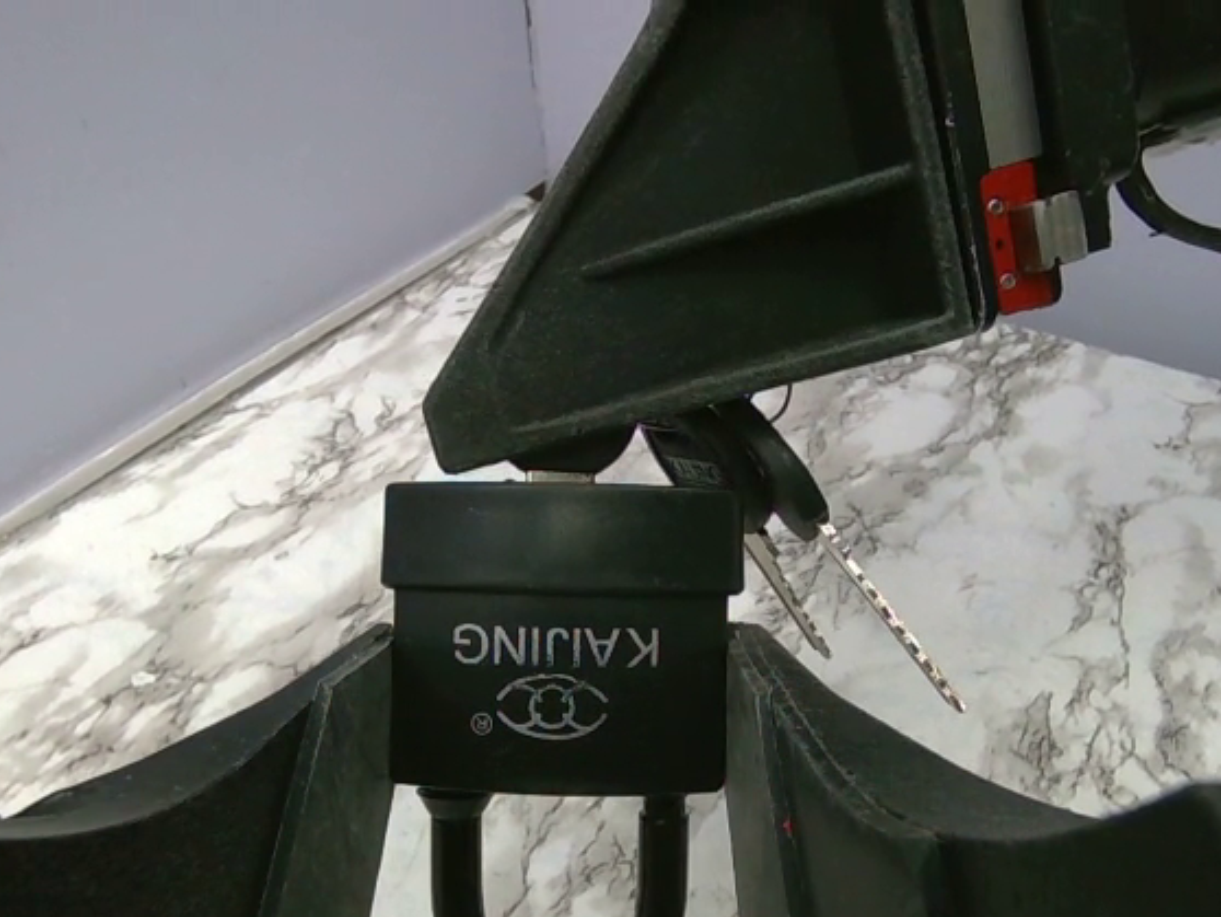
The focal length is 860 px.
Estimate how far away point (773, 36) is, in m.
0.124
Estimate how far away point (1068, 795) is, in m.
0.341
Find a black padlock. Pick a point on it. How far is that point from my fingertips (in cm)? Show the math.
Where the fingertips would meet: at (561, 643), depth ≈ 14.9 cm
Black padlock: at (559, 651), depth ≈ 12.6 cm
Forward = object depth - fingertip depth = 12.6 - 14.9 = -2.3 cm
Right of the fingertips ≈ 0.1 cm
Down from the fingertips ≈ -0.2 cm
Straight-line distance = √(forward² + right² + down²) = √((-2.3)² + 0.1² + (-0.2)²) = 2.3 cm
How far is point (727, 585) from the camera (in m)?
0.126
